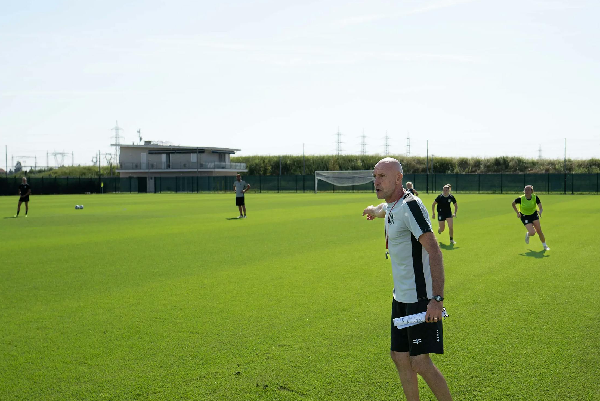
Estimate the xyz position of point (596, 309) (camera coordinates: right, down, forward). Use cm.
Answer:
(405, 149, 888)

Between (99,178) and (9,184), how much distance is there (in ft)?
45.7

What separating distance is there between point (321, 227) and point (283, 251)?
703cm

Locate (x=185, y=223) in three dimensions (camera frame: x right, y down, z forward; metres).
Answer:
(-4.34, 0.91, 26.00)

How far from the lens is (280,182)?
76325 millimetres

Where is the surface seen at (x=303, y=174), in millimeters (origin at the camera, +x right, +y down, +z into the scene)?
(501, -2987, 78274)

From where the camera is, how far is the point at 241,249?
16869 millimetres

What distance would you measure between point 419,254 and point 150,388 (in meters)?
2.88

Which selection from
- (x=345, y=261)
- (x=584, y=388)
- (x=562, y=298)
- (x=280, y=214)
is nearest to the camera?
(x=584, y=388)

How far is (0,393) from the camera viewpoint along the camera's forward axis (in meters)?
5.89

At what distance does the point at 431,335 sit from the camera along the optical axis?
4.45m

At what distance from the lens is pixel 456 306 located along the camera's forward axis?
30.2 feet

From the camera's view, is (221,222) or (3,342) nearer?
(3,342)

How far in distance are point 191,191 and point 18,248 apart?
62.7 meters

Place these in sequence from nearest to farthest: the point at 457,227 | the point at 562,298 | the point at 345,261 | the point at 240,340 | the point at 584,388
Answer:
the point at 584,388, the point at 240,340, the point at 562,298, the point at 345,261, the point at 457,227

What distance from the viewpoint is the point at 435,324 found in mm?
4461

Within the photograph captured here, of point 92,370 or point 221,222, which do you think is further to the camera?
point 221,222

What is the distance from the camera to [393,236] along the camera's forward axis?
4.52m

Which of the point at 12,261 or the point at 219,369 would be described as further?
the point at 12,261

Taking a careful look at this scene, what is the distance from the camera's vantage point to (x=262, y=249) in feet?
55.0

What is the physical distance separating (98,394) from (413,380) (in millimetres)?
2803

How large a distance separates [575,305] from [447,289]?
2.06 metres

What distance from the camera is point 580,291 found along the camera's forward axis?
10.3 metres
